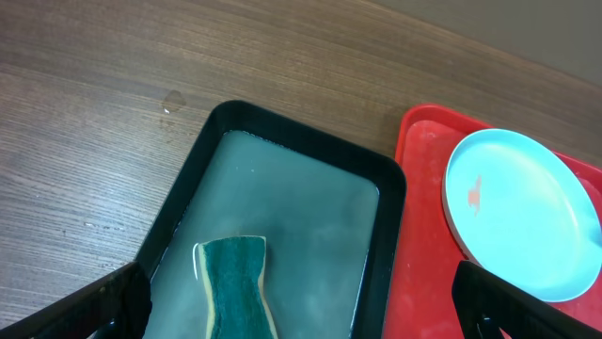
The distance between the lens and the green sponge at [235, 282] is 23 cm.
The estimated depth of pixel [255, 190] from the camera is 29 cm.
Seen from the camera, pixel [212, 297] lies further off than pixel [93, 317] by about 15 cm.
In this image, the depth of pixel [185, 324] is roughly 23 cm.
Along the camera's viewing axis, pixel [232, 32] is 36 cm out.
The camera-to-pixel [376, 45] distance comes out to 40 cm.
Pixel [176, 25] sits 34 cm from the camera.
